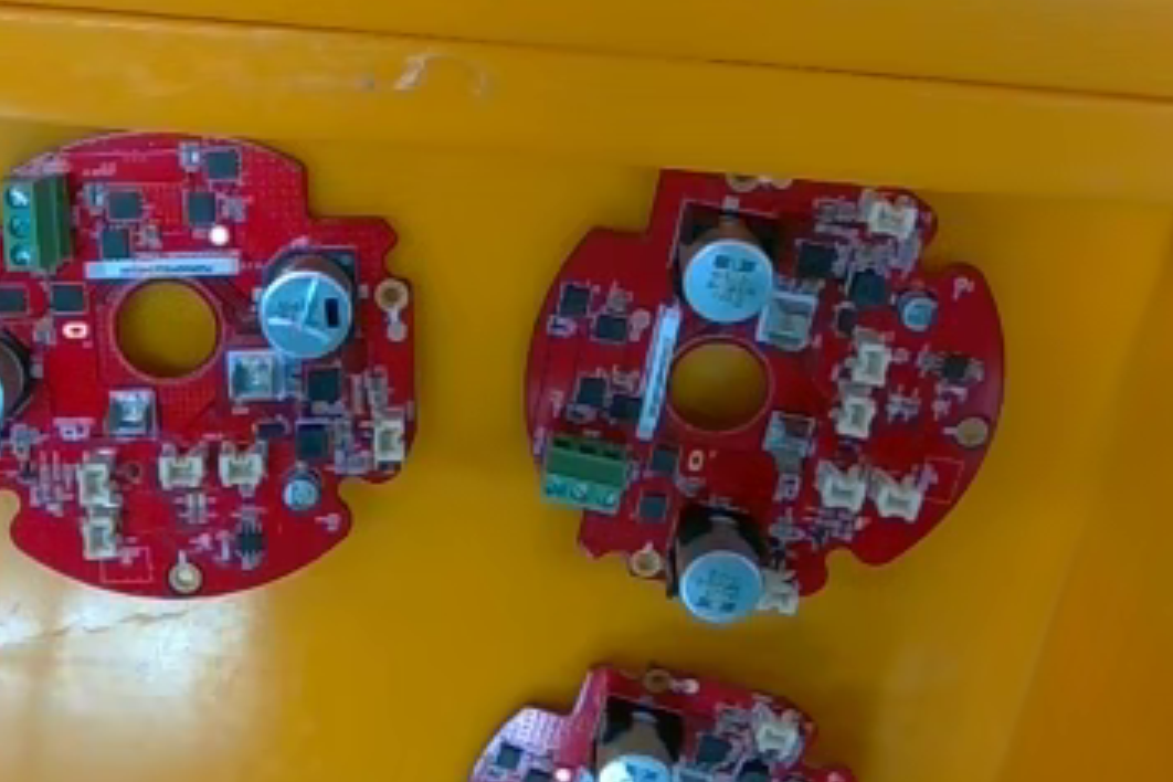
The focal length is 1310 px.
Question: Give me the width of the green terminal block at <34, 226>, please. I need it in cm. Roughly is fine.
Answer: I'd put it at 1 cm.

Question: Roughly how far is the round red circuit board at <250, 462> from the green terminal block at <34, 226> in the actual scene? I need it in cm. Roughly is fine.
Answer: 6 cm or so.

